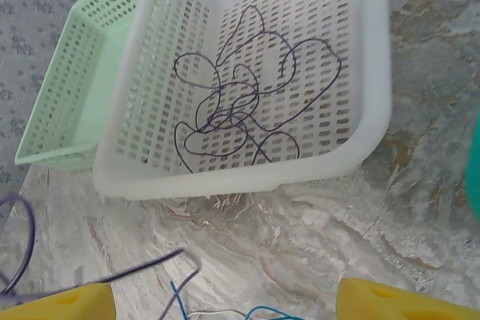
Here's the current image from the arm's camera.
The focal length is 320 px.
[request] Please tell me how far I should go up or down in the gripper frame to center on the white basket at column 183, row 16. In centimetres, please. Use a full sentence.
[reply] The up/down offset of the white basket at column 183, row 16 from the tool axis, in the end effector's frame, is 8.4 centimetres up.
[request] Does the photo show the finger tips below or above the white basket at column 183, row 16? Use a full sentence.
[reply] In the photo, the finger tips are below the white basket at column 183, row 16.
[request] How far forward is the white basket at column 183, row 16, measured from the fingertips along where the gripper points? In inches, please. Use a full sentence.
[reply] The approach-axis offset between the TCP and the white basket at column 183, row 16 is 15.2 inches.
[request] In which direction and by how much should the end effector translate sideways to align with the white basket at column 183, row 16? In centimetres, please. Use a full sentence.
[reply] The lateral offset of the white basket at column 183, row 16 from the gripper fingertips is 4.9 centimetres to the left.
